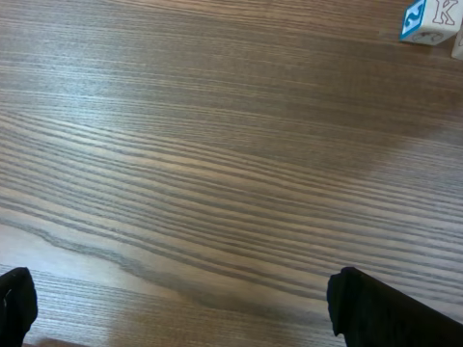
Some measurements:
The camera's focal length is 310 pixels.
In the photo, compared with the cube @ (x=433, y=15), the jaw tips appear lower.
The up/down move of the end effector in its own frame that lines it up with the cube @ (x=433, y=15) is 77 mm up.
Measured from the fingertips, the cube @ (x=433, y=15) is 300 mm away.
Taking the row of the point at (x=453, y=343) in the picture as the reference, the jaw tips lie above it.
